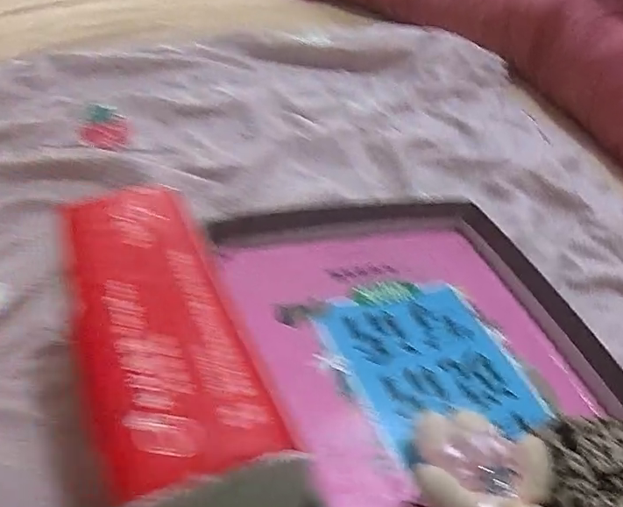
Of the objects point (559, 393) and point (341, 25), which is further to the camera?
point (341, 25)

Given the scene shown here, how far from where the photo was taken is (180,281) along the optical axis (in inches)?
9.12

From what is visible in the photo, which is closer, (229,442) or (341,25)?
(229,442)

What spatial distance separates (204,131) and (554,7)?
63.5 centimetres

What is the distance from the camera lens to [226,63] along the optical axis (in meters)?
0.651

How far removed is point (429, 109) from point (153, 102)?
1.072ft

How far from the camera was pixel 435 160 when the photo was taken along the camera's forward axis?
528mm

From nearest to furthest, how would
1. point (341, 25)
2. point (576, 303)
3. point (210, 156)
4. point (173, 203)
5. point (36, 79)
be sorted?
point (173, 203)
point (576, 303)
point (210, 156)
point (36, 79)
point (341, 25)

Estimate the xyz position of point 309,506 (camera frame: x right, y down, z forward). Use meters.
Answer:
(-0.003, 0.103, 0.203)

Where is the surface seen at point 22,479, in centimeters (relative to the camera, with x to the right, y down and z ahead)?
(-15.2, 10.2, 22.9)

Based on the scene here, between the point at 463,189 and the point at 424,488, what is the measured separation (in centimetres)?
33.6

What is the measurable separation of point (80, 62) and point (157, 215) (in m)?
0.439

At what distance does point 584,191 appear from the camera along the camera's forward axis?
1.801 ft

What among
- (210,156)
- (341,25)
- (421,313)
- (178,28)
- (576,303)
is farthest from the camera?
(341,25)

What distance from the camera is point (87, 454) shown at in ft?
0.807

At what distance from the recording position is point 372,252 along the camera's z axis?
398mm

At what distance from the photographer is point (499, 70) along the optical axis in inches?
31.70

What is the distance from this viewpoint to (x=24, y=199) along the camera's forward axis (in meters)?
0.399

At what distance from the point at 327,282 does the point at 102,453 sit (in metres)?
0.219

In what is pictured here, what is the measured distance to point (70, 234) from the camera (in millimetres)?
248

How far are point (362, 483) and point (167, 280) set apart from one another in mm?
137

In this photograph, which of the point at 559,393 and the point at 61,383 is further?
the point at 559,393

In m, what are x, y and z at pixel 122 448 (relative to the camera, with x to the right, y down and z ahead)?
(-0.065, 0.061, 0.163)
